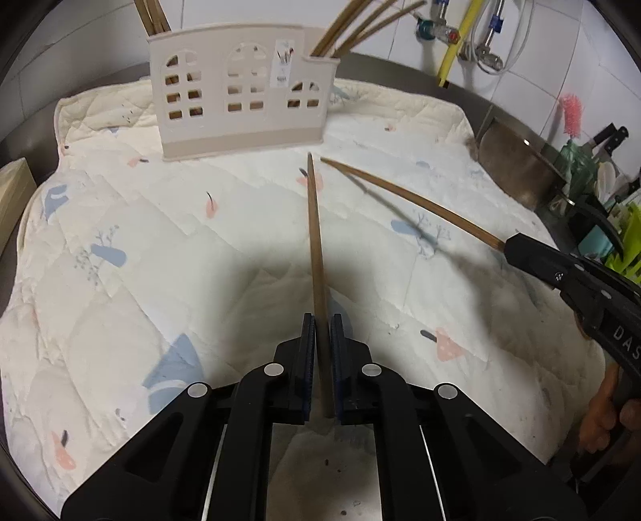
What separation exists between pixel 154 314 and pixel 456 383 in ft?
0.628

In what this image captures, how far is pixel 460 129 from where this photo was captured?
16.14 inches

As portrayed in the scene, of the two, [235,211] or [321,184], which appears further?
[321,184]

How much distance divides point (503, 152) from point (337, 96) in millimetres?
276

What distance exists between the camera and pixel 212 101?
185mm

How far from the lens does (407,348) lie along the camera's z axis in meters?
0.137

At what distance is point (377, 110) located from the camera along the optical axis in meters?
0.348

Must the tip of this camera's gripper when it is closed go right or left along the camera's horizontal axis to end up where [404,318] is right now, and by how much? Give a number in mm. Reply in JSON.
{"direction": "right", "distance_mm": 53}

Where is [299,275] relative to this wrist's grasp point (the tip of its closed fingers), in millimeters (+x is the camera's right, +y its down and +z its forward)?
(-15, -25, 27)

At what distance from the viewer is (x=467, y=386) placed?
124 millimetres

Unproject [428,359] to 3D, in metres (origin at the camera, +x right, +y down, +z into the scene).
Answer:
(0.065, 0.062, 0.133)

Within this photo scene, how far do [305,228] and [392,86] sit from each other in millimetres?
338

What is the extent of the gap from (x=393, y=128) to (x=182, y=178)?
32.5 centimetres

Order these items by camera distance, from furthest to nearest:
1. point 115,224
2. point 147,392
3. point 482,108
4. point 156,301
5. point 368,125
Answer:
point 482,108
point 368,125
point 115,224
point 156,301
point 147,392

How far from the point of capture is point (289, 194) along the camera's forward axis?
0.206m

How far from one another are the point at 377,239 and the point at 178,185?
0.602 feet

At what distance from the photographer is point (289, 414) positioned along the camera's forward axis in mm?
65

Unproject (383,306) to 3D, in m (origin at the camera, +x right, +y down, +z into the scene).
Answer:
(0.039, 0.030, 0.153)

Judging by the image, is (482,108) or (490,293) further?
(482,108)

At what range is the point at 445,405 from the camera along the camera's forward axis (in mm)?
59

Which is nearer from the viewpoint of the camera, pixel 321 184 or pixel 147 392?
pixel 147 392

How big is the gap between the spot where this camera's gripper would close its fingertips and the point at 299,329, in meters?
0.015

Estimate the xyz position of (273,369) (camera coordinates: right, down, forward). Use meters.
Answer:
(-0.017, 0.038, 0.079)

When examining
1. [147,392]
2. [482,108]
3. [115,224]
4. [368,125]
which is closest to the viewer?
[147,392]

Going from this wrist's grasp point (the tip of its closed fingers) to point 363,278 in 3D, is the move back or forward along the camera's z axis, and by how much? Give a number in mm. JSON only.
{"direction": "forward", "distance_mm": 33}

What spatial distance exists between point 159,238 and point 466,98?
59.0cm

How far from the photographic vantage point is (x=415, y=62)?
1.056ft
